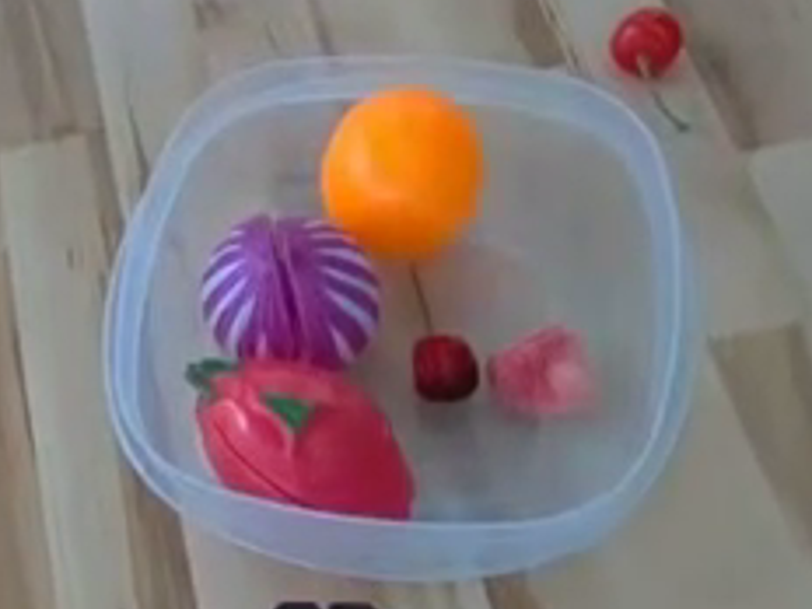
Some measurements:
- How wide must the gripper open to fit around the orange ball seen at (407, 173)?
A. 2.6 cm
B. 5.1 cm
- B.
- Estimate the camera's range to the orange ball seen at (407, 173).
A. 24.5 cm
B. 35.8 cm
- B.
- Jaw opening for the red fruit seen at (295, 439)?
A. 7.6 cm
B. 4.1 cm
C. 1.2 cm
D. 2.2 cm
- B.
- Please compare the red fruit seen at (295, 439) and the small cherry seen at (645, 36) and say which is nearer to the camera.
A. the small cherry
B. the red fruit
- B.
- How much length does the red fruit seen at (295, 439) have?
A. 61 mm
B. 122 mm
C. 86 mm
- A.
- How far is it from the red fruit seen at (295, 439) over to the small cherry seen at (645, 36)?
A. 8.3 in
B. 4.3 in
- A.
